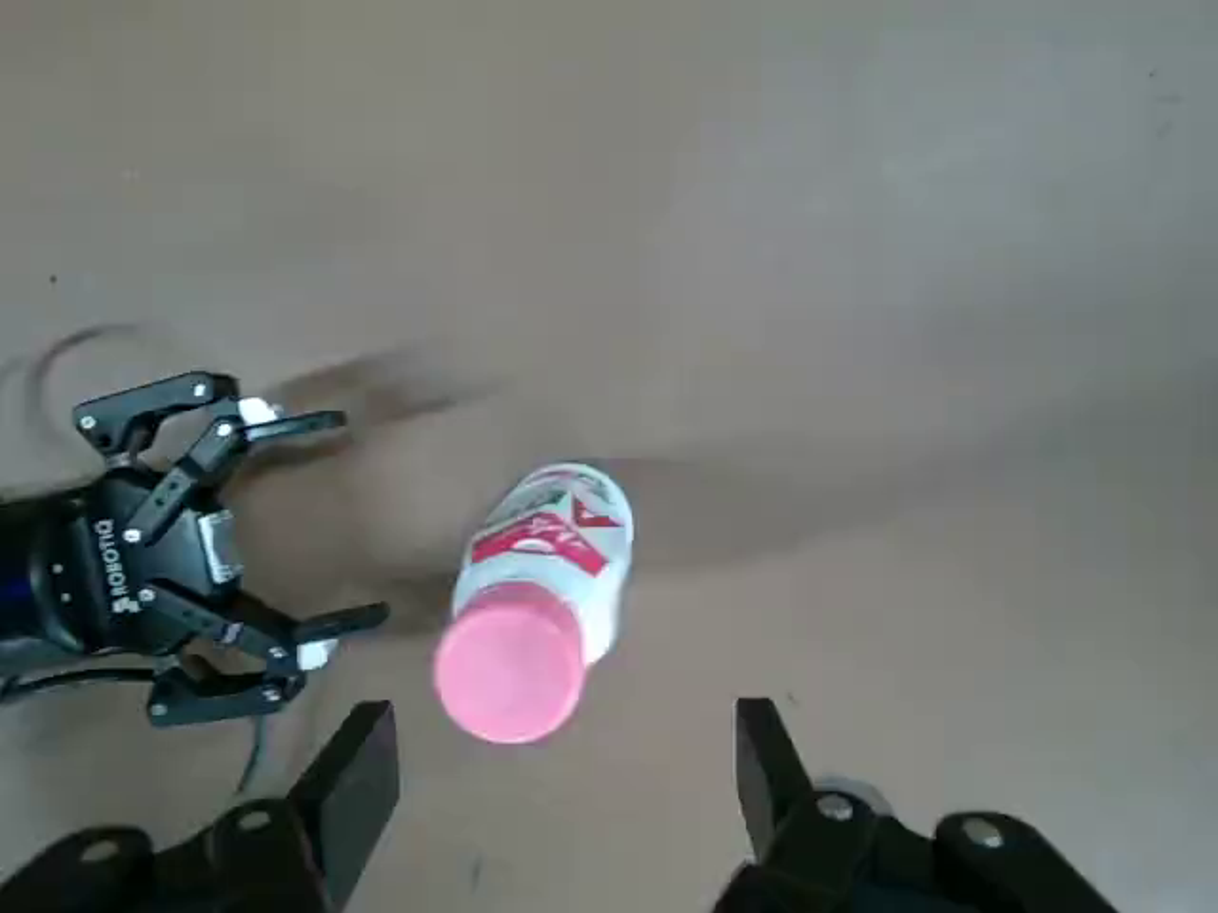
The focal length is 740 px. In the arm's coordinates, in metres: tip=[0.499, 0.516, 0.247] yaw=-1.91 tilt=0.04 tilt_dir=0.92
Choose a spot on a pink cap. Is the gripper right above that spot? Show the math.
Pink cap: at (509, 657)
Spot straight below the gripper: (586, 649)
Offset right in the image: about -0.020 m
Offset up in the image: about -0.001 m
Image right, in the arm's axes = (cos(yaw), sin(yaw)) = (cos(-1.91), sin(-1.91)) = (-0.333, -0.943)
Image up, in the arm's axes = (-sin(yaw), cos(yaw)) = (0.943, -0.333)
Move = offset right * image right + offset up * image up = -0.020 * (-0.333, -0.943) + (-0.001) * (0.943, -0.333) = (0.006, 0.019) m
Goal = tip + move = (0.499, 0.516) + (0.006, 0.019) = (0.505, 0.535) m
Length of the move = sqrt(0.006^2 + 0.019^2) = 0.01992 m
Lined up (within 0.02 m)? 0.01992 < 0.02, so yes
